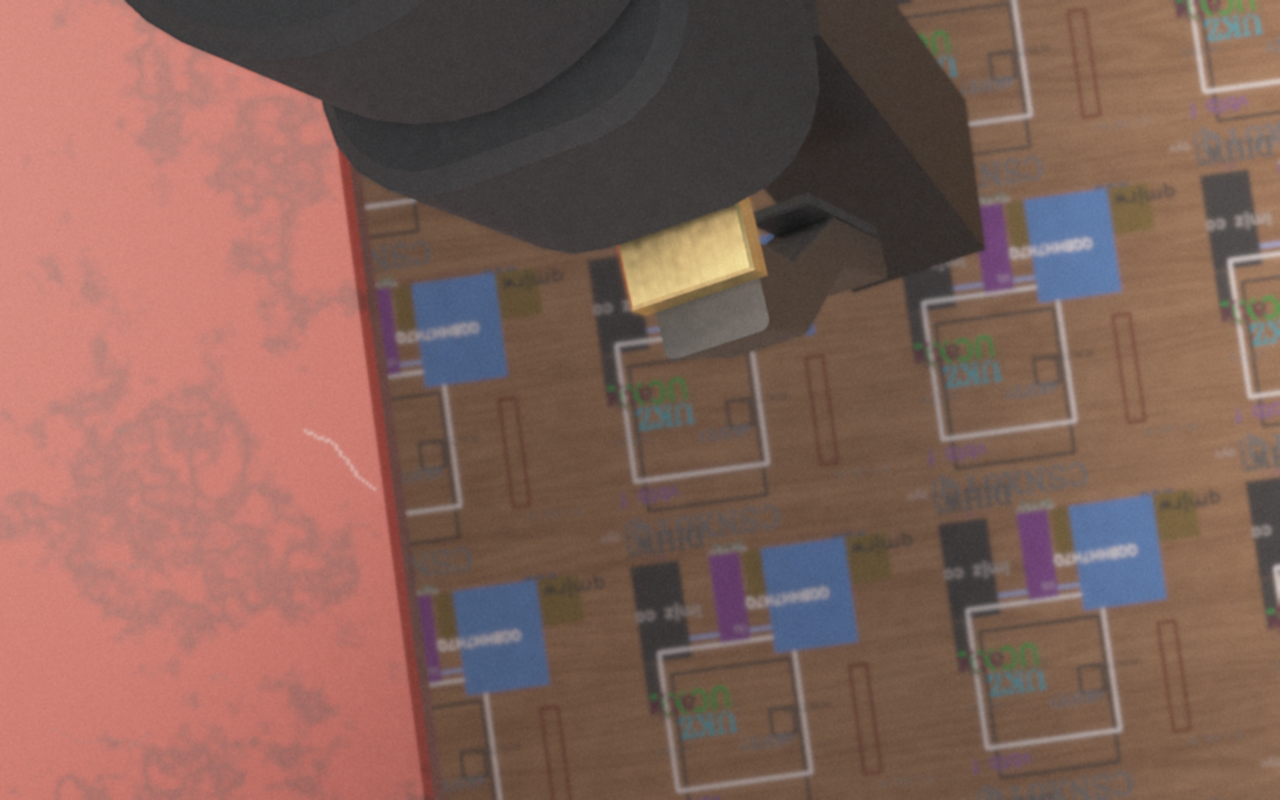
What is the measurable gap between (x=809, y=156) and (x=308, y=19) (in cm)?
17.1

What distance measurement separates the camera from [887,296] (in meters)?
1.428

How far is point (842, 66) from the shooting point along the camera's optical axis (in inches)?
19.08

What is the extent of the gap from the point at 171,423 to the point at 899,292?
2.816 feet

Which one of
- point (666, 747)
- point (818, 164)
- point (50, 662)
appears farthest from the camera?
point (666, 747)

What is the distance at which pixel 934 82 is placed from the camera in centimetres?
53.4

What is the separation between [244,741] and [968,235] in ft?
0.613

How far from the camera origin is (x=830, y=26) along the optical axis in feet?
1.589

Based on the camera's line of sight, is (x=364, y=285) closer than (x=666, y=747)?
Yes

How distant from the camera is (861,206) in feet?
1.702

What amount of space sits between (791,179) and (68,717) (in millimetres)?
198

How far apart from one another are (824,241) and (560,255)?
0.962 m

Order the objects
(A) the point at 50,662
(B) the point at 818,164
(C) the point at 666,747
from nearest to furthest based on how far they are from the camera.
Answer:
1. (B) the point at 818,164
2. (A) the point at 50,662
3. (C) the point at 666,747

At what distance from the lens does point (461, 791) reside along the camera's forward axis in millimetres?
1416

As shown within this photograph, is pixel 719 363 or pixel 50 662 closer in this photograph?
pixel 50 662

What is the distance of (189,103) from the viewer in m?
0.605

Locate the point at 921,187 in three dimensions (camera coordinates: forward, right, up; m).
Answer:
(0.515, 0.050, 0.038)

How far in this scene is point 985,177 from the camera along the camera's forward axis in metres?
1.431

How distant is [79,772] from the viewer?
598 mm

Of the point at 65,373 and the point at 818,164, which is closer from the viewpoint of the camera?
the point at 818,164

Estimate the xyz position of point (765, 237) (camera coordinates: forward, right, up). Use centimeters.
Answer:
(143.0, 6.2, 8.0)

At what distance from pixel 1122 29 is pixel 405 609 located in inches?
35.83

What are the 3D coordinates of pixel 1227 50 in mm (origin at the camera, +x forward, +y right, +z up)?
(1434, 290, 172)
